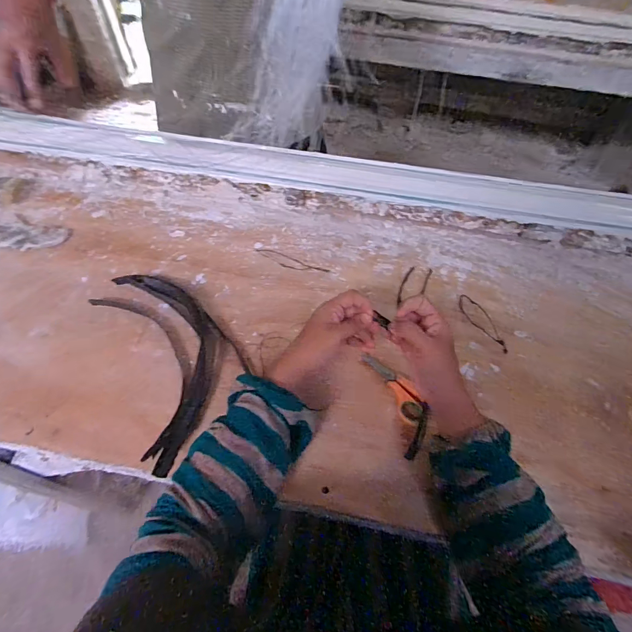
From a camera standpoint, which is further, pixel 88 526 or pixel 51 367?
pixel 88 526

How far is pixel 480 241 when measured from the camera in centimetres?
65.5

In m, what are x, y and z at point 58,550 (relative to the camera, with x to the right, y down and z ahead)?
(-0.708, 0.647, 1.036)

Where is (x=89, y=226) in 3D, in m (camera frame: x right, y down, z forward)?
(-0.390, -0.154, 0.648)

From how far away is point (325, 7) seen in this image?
17.37 inches

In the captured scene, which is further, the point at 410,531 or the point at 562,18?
the point at 562,18

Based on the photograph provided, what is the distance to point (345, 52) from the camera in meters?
1.23

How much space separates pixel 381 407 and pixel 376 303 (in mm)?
163

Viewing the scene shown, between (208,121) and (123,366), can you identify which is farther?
(208,121)

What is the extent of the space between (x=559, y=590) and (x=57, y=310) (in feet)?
2.21

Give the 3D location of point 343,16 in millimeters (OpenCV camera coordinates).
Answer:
(87, -943, 1184)

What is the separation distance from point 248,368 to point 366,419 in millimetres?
167

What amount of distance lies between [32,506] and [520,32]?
2.00 m

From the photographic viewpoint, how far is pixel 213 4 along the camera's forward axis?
0.61 m

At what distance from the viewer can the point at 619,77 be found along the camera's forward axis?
119.6 cm

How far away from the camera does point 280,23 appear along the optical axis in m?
0.46

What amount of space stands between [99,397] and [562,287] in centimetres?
70.1

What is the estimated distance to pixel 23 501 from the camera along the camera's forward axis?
1107mm

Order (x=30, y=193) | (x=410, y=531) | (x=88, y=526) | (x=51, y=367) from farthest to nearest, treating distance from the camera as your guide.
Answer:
(x=88, y=526), (x=30, y=193), (x=51, y=367), (x=410, y=531)

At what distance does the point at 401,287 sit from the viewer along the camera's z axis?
59.3 centimetres

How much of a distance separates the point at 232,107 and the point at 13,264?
18.45 inches

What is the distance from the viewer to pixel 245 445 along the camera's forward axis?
0.40 m

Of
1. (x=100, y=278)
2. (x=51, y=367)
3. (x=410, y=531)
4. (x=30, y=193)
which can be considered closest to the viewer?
(x=410, y=531)
